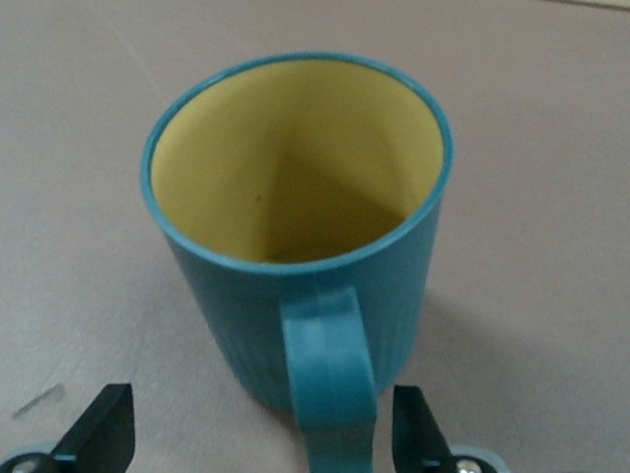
(1) Could you say whether the handle at x=327, y=352 or the cup is closer to the end effector tips?
Solution: the handle
